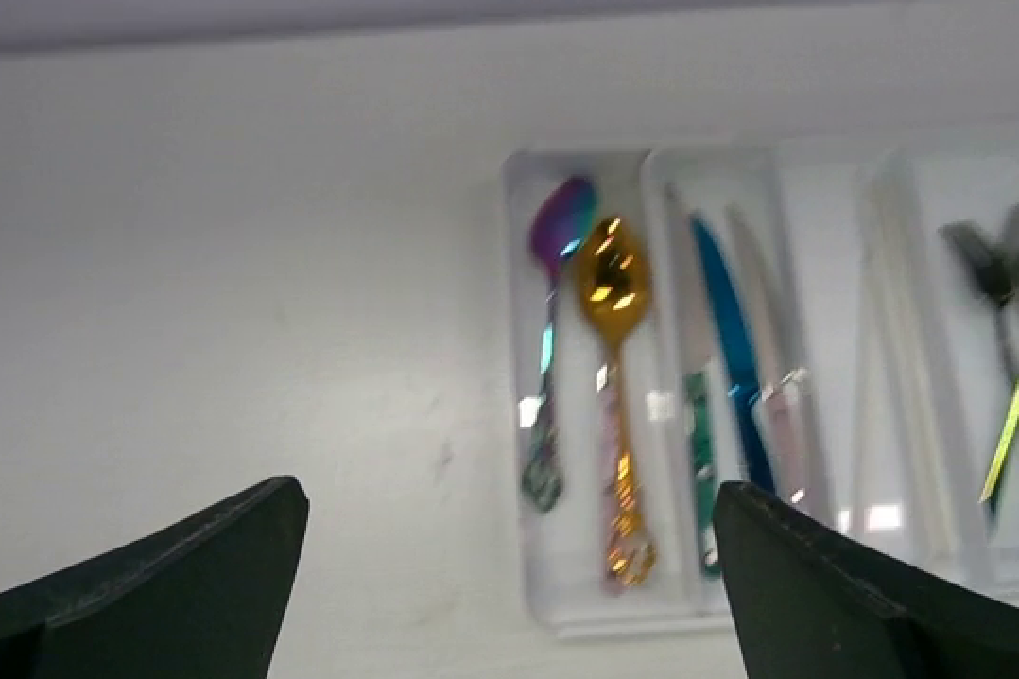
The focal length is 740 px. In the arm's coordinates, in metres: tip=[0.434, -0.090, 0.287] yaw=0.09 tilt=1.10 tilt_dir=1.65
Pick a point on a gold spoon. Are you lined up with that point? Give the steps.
Gold spoon: at (609, 383)
Going straight down, the gripper lands at: (520, 545)
Error right in the image ≈ 0.050 m
Error up in the image ≈ 0.090 m
Image right, in the arm's axes = (cos(yaw), sin(yaw)) = (cos(0.09), sin(0.09)) = (0.996, 0.090)
Image up, in the arm's axes = (-sin(yaw), cos(yaw)) = (-0.090, 0.996)
Move = error right · image right + error up · image up = 0.050 · (0.996, 0.090) + 0.090 · (-0.090, 0.996) = (0.042, 0.094) m
Target = tip + move = (0.434, -0.090) + (0.042, 0.094) = (0.476, 0.004) m
Length of the move = √(0.042² + 0.094²) = 0.103 m
Lined up (within 0.02 m)? 0.103 ≥ 0.02, so no
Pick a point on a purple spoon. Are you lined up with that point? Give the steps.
Purple spoon: at (551, 322)
Going straight down, the gripper lands at: (520, 545)
Error right in the image ≈ 0.016 m
Error up in the image ≈ 0.126 m
Image right, in the arm's axes = (cos(yaw), sin(yaw)) = (cos(0.09), sin(0.09)) = (0.996, 0.090)
Image up, in the arm's axes = (-sin(yaw), cos(yaw)) = (-0.090, 0.996)
Move = error right · image right + error up · image up = 0.016 · (0.996, 0.090) + 0.126 · (-0.090, 0.996) = (0.005, 0.127) m
Target = tip + move = (0.434, -0.090) + (0.005, 0.127) = (0.439, 0.037) m
Length of the move = √(0.005² + 0.127²) = 0.127 m
Lined up (within 0.02 m)? 0.127 ≥ 0.02, so no
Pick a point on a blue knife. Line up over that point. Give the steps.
Blue knife: at (734, 348)
Going straight down, the gripper lands at: (520, 545)
Error right in the image ≈ 0.124 m
Error up in the image ≈ 0.111 m
Image right, in the arm's axes = (cos(yaw), sin(yaw)) = (cos(0.09), sin(0.09)) = (0.996, 0.090)
Image up, in the arm's axes = (-sin(yaw), cos(yaw)) = (-0.090, 0.996)
Move = error right · image right + error up · image up = 0.124 · (0.996, 0.090) + 0.111 · (-0.090, 0.996) = (0.114, 0.122) m
Target = tip + move = (0.434, -0.090) + (0.114, 0.122) = (0.548, 0.032) m
Length of the move = √(0.114² + 0.122²) = 0.167 m
Lined up before moving (within 0.02 m)? 0.167 ≥ 0.02, so no
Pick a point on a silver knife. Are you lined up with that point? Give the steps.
Silver knife: at (774, 369)
Going straight down, the gripper lands at: (520, 545)
Error right in the image ≈ 0.147 m
Error up in the image ≈ 0.100 m
Image right, in the arm's axes = (cos(yaw), sin(yaw)) = (cos(0.09), sin(0.09)) = (0.996, 0.090)
Image up, in the arm's axes = (-sin(yaw), cos(yaw)) = (-0.090, 0.996)
Move = error right · image right + error up · image up = 0.147 · (0.996, 0.090) + 0.100 · (-0.090, 0.996) = (0.137, 0.113) m
Target = tip + move = (0.434, -0.090) + (0.137, 0.113) = (0.571, 0.023) m
Length of the move = √(0.137² + 0.113²) = 0.178 m
Lined up (within 0.02 m)? 0.178 ≥ 0.02, so no
